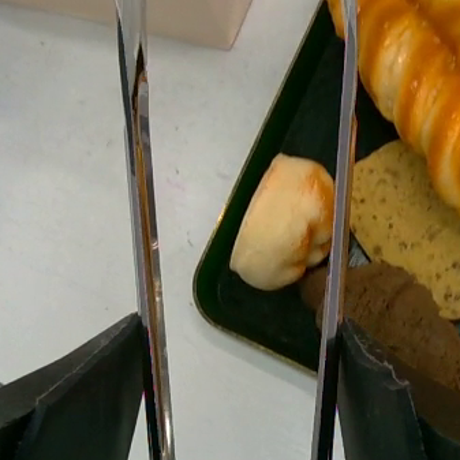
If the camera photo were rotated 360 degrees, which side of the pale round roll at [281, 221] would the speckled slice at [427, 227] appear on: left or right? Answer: right
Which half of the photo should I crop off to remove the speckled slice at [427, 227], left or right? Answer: right
